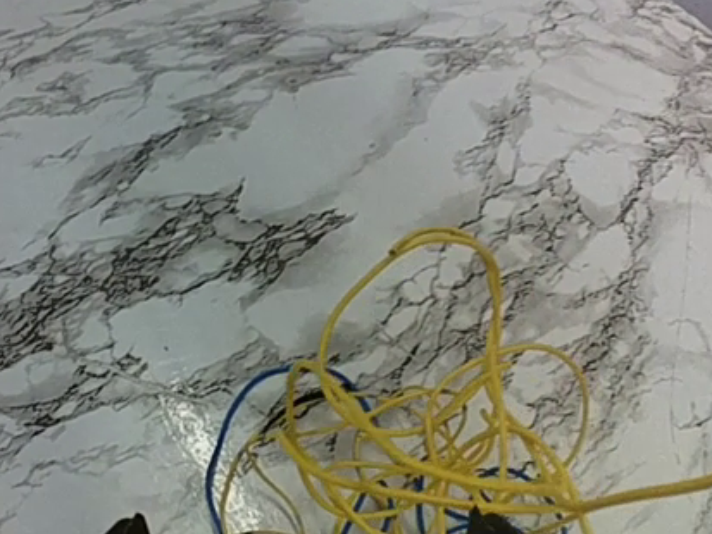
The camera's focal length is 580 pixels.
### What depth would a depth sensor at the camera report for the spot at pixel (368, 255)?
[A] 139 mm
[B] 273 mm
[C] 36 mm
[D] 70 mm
B

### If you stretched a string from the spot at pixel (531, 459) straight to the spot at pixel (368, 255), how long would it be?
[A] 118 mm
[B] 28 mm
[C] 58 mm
A

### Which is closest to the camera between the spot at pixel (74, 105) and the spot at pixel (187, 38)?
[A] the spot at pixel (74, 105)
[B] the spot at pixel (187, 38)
A

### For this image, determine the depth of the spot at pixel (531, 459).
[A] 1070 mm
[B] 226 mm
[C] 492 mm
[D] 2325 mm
B

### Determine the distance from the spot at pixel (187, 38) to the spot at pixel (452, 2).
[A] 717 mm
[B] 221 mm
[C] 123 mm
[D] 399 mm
B

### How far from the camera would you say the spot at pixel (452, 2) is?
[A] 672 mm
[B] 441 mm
B

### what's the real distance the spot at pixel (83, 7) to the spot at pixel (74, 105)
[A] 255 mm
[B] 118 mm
B

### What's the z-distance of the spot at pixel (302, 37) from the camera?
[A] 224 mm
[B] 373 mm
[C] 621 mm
B

